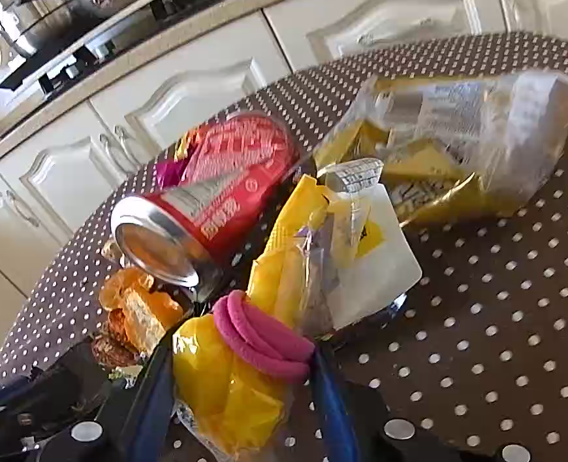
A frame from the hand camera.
what is distance of the point at (281, 137) to the camera
(a) 14.4 in (b) 8.0 in

(b) 8.0 in

How far from the camera would you say the point at (134, 18) is?
(a) 35.4 in (b) 24.1 in

(a) 35.4 in

What distance separates the point at (128, 247) from the camera?
(a) 30.5 in (b) 7.1 in (c) 63.1 in (d) 14.7 in

(b) 7.1 in

Camera-to-point at (322, 134) range?
(a) 21.0 in (b) 11.3 in

(b) 11.3 in

I'd like the distance from the camera to the point at (292, 316).
(a) 14.5 in (b) 4.3 in (c) 26.5 in (d) 7.9 in

(b) 4.3 in

